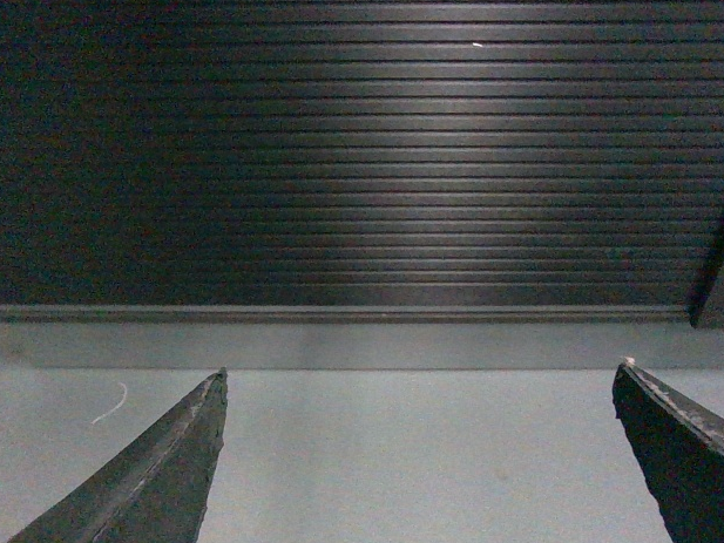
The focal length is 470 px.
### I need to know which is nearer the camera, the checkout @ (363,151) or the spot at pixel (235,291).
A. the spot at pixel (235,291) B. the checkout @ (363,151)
B

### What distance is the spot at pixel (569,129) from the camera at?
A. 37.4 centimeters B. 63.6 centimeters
B

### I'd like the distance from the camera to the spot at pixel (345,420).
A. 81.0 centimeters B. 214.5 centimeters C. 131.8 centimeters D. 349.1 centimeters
A

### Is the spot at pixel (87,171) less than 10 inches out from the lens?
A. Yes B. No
B

